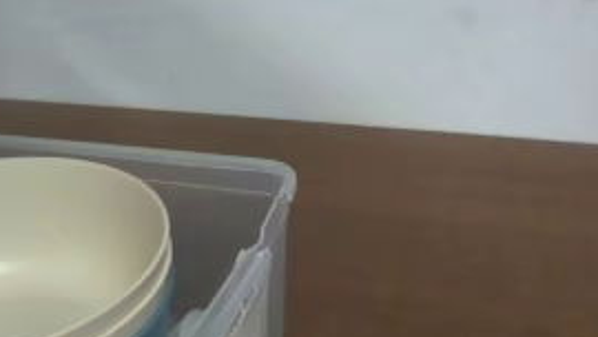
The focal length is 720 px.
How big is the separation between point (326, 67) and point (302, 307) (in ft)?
0.921

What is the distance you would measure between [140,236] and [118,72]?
1.275 ft

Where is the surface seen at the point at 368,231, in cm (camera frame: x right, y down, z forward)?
(4.7, 4.3, 48.5)

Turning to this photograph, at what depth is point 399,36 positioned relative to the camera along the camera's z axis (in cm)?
60.7

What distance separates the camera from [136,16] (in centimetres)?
66.8

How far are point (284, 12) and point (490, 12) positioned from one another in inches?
6.68

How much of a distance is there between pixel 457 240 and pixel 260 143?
0.217 m

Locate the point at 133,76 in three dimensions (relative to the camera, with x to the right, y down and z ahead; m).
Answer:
(-0.159, -0.087, 0.698)

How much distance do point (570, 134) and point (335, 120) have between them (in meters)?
0.198

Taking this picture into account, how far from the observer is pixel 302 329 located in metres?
0.392

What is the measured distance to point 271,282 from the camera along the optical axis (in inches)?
12.71

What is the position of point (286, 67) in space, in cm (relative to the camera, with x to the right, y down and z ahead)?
(-1.1, -8.8, 64.8)

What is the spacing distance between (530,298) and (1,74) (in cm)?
57.7

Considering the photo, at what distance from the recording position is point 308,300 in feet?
1.364

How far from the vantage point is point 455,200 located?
0.520 metres

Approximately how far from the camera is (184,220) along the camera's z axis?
1.222 ft

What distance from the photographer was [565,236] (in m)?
0.471

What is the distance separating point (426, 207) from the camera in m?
0.511
